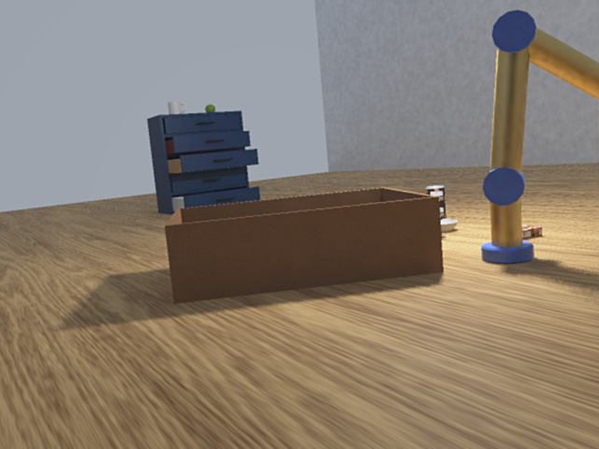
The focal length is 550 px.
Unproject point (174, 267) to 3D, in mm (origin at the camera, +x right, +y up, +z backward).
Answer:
(-266, -91, -1164)

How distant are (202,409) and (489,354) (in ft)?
1.29

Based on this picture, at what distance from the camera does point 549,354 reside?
29.62 inches

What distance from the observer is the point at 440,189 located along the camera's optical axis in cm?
203.3

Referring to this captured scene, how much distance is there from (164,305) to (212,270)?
0.13 m

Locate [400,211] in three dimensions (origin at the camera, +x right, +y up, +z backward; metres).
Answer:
(0.219, 0.028, -1.225)

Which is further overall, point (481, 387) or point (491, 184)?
point (491, 184)

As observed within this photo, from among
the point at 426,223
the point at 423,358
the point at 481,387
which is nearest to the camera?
the point at 481,387

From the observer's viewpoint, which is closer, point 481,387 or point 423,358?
point 481,387

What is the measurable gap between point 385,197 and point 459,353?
0.86m

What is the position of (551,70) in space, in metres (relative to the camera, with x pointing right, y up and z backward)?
(0.560, 0.343, -1.266)

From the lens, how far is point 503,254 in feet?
4.20

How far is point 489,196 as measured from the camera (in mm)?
1281

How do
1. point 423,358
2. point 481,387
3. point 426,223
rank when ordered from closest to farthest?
point 481,387 < point 423,358 < point 426,223

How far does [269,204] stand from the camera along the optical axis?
1573mm

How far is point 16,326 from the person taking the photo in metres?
1.09

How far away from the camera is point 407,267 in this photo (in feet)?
4.08

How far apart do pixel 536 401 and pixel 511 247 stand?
71.4cm

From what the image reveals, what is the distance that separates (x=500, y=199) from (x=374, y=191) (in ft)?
1.36

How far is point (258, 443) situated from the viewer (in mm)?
577

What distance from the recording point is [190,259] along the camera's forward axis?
1.17 meters

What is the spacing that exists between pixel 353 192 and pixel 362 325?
0.73 m
